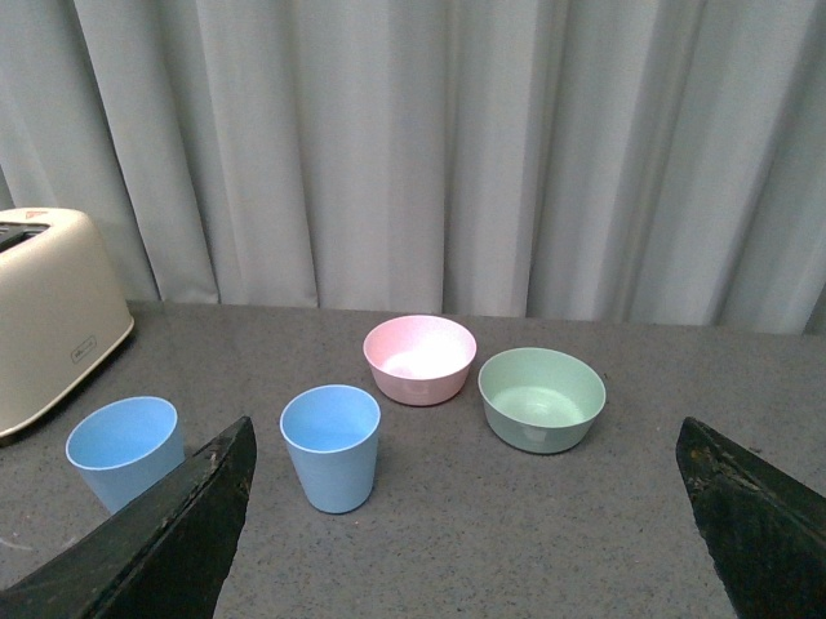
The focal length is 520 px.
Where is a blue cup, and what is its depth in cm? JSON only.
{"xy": [328, 422], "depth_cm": 43.3}
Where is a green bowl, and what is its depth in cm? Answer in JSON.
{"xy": [543, 396], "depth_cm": 53.6}
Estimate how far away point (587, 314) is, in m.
0.69
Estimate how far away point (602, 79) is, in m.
0.56
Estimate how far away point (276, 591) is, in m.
0.36
